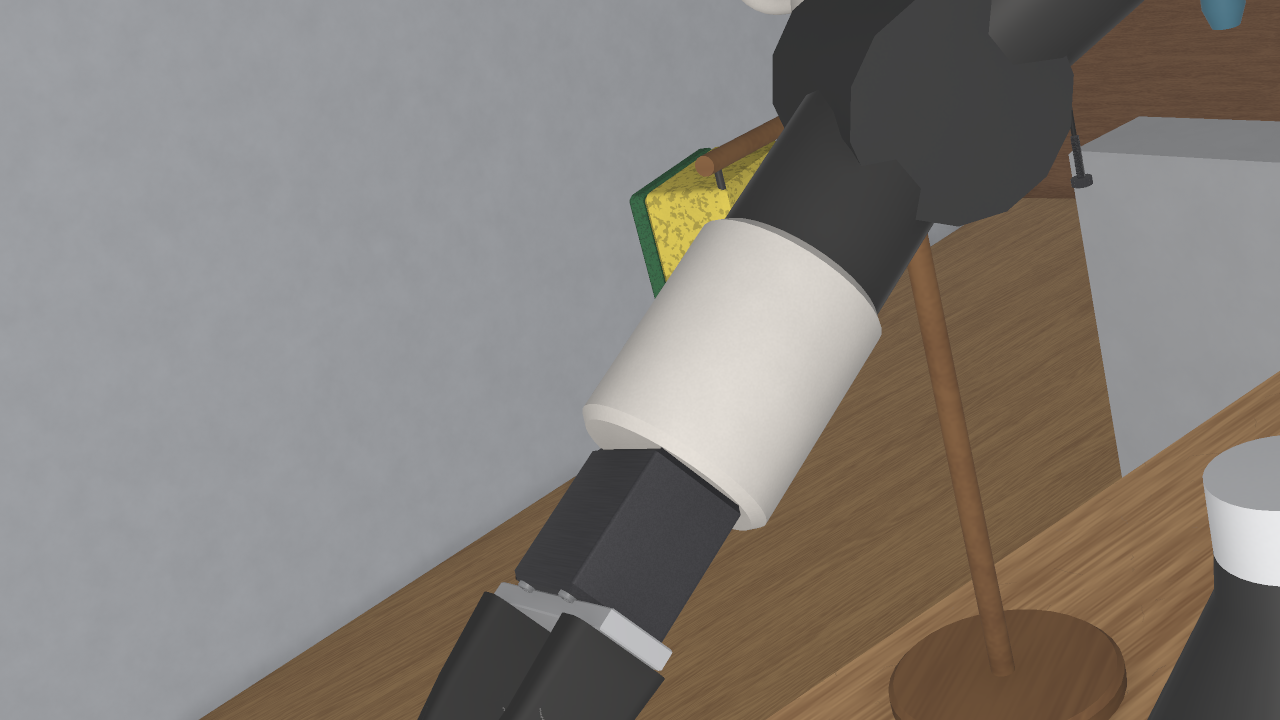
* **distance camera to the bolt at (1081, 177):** 73cm
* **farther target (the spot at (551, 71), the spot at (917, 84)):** the spot at (551, 71)
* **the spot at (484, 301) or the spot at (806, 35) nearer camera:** the spot at (806, 35)
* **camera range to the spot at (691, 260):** 45cm
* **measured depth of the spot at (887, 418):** 331cm
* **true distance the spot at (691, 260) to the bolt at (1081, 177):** 35cm
